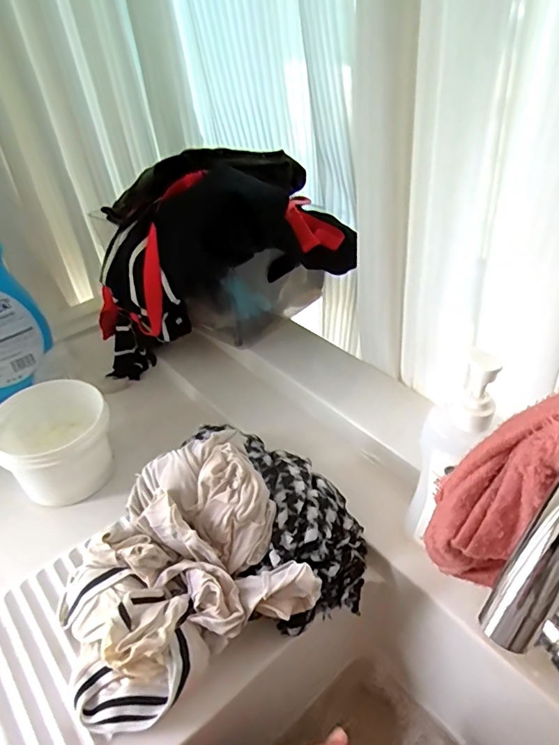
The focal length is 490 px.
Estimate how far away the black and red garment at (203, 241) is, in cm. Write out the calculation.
Edge pixels: (109, 374), (357, 247)
Physical span ≈ 37.3 cm
Apparent span = sqrt((357 - 109)^2 + (374 - 247)^2) = 279 px
Distance = focal length * physical span / apparent span = 490 * 37.3 / 279 = 65.5 cm
